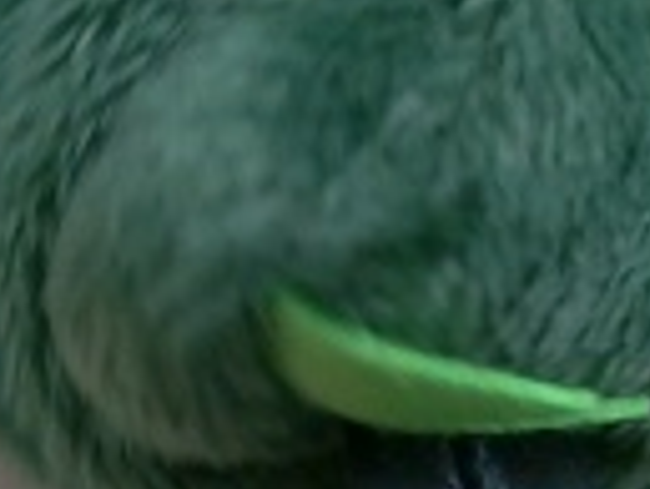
Work out how far point column 571, row 123 is from the camera's viewpoint. No need to be exact.
Answer:
Its depth is about 9 cm.
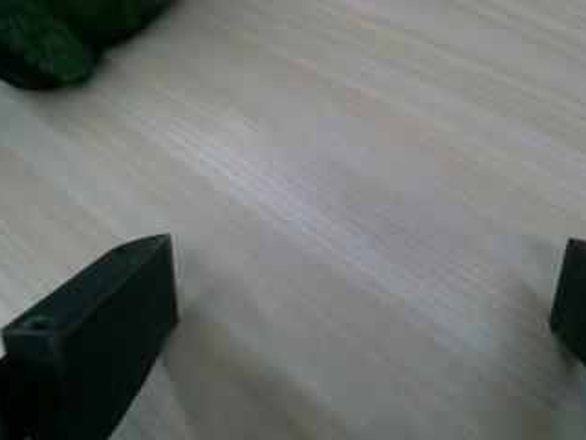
Work out how far point column 367, row 373 is from the camera's viewpoint. No need to be exact.
Answer:
Its depth is about 9 cm.
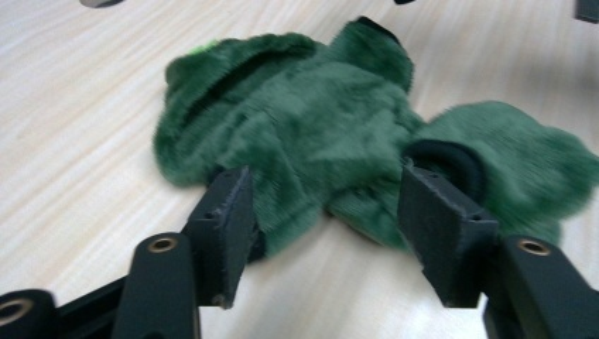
Work out how far point column 541, row 288 is from the camera's viewpoint. No need to be exact.
Answer:
Its depth is about 6 cm.
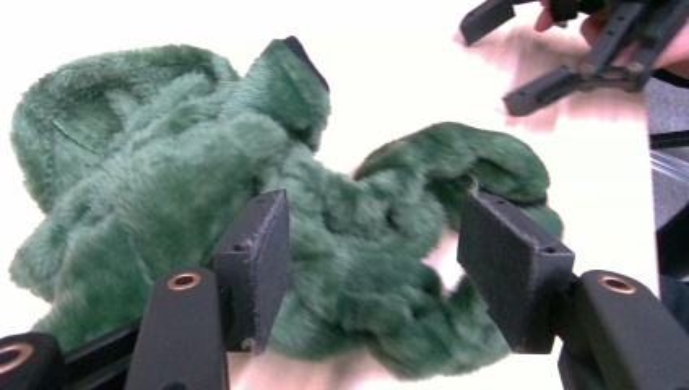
Work out how far point column 359, row 255 is from the camera's viewpoint. No need to be exact.
Answer:
Its depth is about 14 cm.
